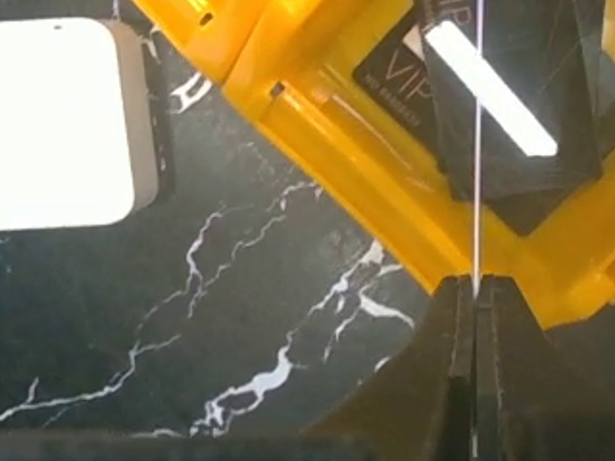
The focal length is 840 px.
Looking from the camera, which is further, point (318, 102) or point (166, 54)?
point (166, 54)

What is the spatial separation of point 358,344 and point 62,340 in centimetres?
11.2

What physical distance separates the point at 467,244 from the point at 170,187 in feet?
0.379

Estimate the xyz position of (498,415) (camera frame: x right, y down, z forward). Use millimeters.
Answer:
(19, 18, 81)

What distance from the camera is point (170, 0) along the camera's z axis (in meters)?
0.264

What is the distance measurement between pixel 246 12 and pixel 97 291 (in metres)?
0.145

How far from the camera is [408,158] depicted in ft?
0.958

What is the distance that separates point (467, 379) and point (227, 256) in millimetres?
233

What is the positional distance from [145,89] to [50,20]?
0.037 m

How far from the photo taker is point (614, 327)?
0.981ft

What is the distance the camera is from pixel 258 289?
0.323 m

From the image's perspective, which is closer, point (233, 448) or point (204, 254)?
point (233, 448)

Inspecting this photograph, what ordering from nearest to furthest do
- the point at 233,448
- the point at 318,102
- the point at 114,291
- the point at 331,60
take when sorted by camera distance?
the point at 233,448 < the point at 318,102 < the point at 331,60 < the point at 114,291

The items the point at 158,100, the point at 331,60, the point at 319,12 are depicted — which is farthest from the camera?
the point at 158,100

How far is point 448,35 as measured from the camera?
0.270m

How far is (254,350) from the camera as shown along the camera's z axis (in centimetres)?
32.9

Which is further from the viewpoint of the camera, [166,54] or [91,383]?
[91,383]

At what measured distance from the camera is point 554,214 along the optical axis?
28.6cm

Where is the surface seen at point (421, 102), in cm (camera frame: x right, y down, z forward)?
(4.0, -4.4, 28.7)

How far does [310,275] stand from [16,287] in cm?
11.1

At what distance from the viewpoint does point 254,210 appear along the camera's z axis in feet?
1.038

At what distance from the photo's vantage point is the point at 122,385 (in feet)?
1.128

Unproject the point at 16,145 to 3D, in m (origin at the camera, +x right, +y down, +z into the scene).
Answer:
(-0.095, -0.029, 0.305)
